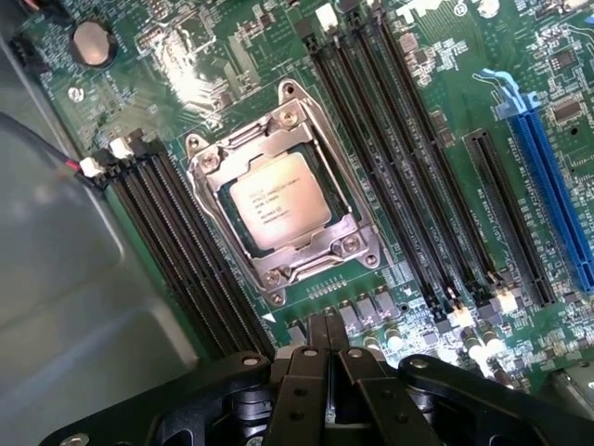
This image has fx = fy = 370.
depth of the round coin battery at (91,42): 18 centimetres.
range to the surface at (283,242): 19 centimetres.
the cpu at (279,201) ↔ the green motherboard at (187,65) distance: 8 centimetres.
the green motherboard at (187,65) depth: 18 centimetres.
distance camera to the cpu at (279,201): 18 centimetres.
